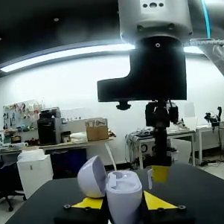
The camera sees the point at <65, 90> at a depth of 3.22 metres.
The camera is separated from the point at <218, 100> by 3.24 metres.
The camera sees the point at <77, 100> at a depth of 3.19 metres.
